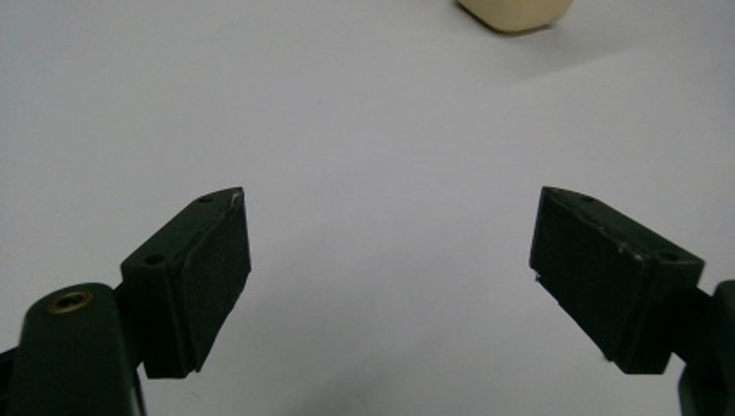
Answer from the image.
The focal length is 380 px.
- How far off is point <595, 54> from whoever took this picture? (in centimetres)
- approx. 31.7 cm
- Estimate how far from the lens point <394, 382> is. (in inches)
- approx. 5.5 in
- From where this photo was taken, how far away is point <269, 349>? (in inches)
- approx. 5.6 in
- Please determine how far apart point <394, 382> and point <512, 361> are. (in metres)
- approx. 0.049 m
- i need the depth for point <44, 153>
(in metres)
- approx. 0.184 m
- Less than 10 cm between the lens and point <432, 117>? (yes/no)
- no
